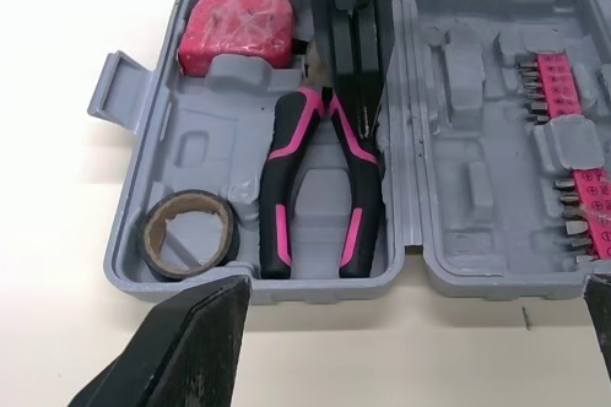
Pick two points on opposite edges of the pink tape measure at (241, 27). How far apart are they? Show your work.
Actual size ≈ 6.0 cm
Edge pixels: (183, 34), (295, 22)
Size in the image = √((295 − 183)² + (34 − 22)²) = 113 px
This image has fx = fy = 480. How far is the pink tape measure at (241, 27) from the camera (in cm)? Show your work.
Depth = focal length × actual size ÷ size in the image = 480 × 6.0 ÷ 113 = 25.5 cm
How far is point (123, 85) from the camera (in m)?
0.224
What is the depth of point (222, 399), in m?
0.082
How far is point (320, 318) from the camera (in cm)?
20.1
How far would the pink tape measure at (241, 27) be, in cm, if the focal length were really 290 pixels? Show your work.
Depth = focal length × actual size ÷ size in the image = 290 × 6.0 ÷ 113 = 15.4 cm
